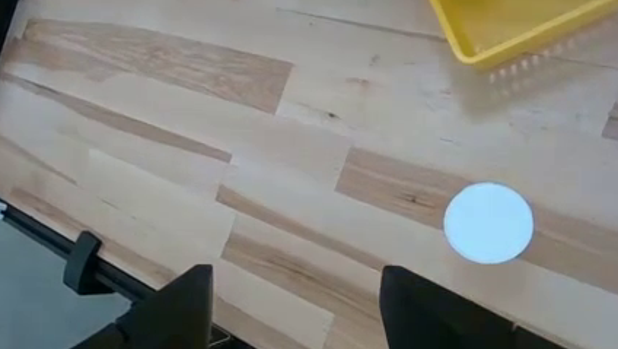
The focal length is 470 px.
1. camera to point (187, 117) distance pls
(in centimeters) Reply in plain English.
In this image, the depth of point (187, 117) is roughly 44.3 centimeters.
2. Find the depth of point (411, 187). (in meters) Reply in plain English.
Looking through the camera, point (411, 187) is about 0.359 meters away.
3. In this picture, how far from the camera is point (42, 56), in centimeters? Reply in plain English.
Point (42, 56) lies at roughly 53.4 centimeters from the camera.
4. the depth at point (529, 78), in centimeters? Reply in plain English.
The camera sees point (529, 78) at a depth of 34.4 centimeters.
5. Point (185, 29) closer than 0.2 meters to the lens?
No
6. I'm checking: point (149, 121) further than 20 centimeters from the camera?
Yes
